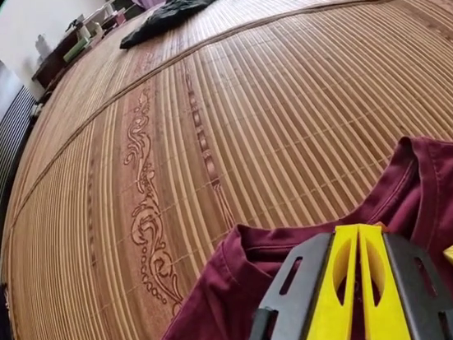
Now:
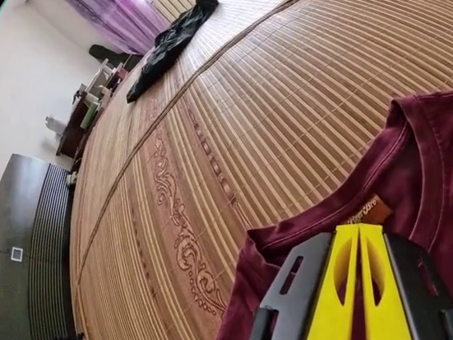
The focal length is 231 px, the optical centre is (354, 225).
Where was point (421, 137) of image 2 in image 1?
[424, 171]
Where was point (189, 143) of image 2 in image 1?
[177, 109]
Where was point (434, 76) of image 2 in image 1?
[437, 122]
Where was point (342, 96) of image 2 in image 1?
[353, 114]
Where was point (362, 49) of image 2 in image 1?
[379, 77]
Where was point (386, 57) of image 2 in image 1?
[400, 92]
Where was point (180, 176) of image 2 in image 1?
[158, 140]
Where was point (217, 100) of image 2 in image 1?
[222, 75]
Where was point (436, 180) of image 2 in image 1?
[428, 213]
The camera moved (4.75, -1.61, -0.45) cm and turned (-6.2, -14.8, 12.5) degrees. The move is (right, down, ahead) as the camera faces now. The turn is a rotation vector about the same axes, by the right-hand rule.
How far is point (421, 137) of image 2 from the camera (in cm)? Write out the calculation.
Same point in image 1: (424, 171)
Lens distortion: too large to triangulate
Estimated depth ~ 20.6 cm
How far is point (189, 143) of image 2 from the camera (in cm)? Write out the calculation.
Same point in image 1: (177, 109)
Lens distortion: too large to triangulate
Estimated depth ~ 31.5 cm
